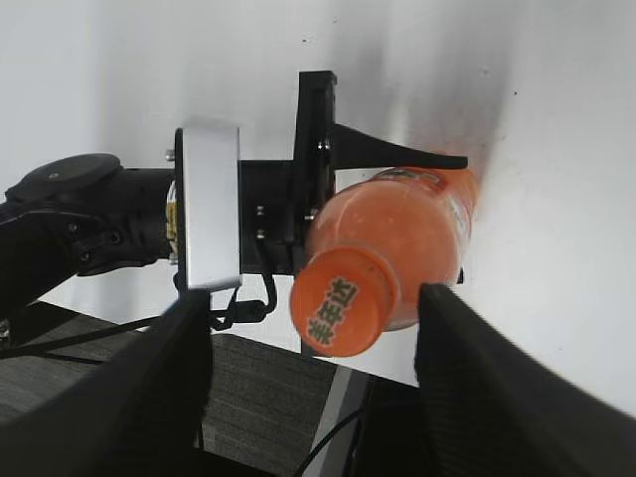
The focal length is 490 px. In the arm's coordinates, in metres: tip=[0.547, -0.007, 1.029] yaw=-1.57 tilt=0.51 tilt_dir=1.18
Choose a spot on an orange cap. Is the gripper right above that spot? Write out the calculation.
Orange cap: at (345, 292)
Going straight down, the gripper lands at: (343, 297)
Gap right in the image ~ 0.000 m
Gap up in the image ~ 0.001 m
Image right, in the arm's axes = (cos(yaw), sin(yaw)) = (cos(-1.57), sin(-1.57)) = (0.001, -1.000)
Image up, in the arm's axes = (-sin(yaw), cos(yaw)) = (1.000, 0.001)
Move = gap right * image right + gap up * image up = 0.000 * (0.001, -1.000) + 0.001 * (1.000, 0.001) = (0.001, 0.000) m
New position = tip + move = (0.547, -0.007) + (0.001, 0.000) = (0.548, -0.007) m
Length of the move = sqrt(0.001**2 + 0.000**2) = 0.001 m
Lined up (within 0.02 m)? 0.001 < 0.02, so yes
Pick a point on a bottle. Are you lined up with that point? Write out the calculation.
Bottle: at (390, 236)
Going straight down, the gripper lands at: (343, 297)
Gap right in the image ~ 0.001 m
Gap up in the image ~ 0.008 m
Image right, in the arm's axes = (cos(yaw), sin(yaw)) = (cos(-1.57), sin(-1.57)) = (0.001, -1.000)
Image up, in the arm's axes = (-sin(yaw), cos(yaw)) = (1.000, 0.001)
Move = gap right * image right + gap up * image up = 0.001 * (0.001, -1.000) + 0.008 * (1.000, 0.001) = (0.008, -0.001) m
New position = tip + move = (0.547, -0.007) + (0.008, -0.001) = (0.555, -0.008) m
Length of the move = sqrt(0.008**2 + (-0.001)**2) = 0.008 m
Lined up (within 0.02 m)? 0.008 < 0.02, so yes
